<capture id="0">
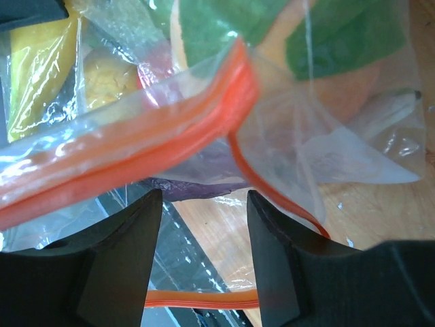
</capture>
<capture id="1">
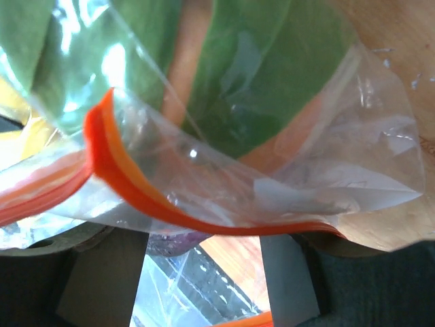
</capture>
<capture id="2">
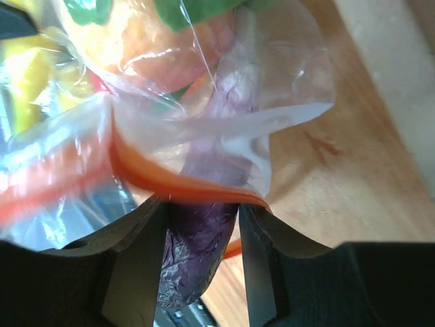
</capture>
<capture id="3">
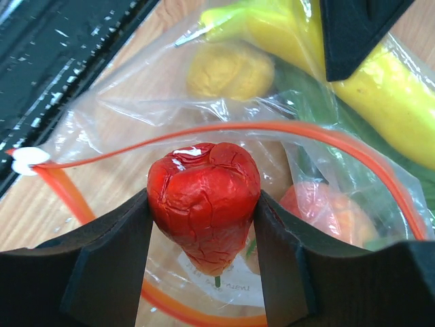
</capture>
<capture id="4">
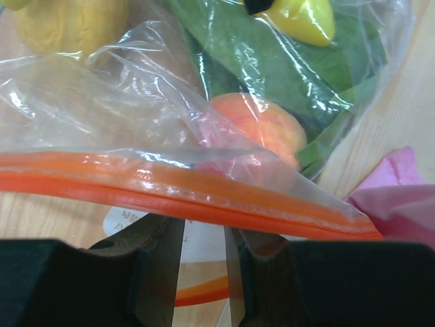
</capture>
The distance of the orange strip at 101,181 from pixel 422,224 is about 0.164 metres.
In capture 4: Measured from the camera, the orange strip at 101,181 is 0.076 metres away.
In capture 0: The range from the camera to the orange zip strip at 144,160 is 0.097 metres.
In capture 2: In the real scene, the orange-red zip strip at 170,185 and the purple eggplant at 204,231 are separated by 0.028 metres, point to point.
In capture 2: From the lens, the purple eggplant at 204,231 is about 0.129 metres away.
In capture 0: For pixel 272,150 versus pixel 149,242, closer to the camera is pixel 149,242.
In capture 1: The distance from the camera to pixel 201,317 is 0.355 metres.
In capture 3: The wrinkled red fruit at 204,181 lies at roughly 0.111 metres from the camera.
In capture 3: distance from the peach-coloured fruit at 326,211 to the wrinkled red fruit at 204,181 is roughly 0.099 metres
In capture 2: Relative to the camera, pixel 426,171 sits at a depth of 0.129 metres.
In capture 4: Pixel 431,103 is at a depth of 0.267 metres.
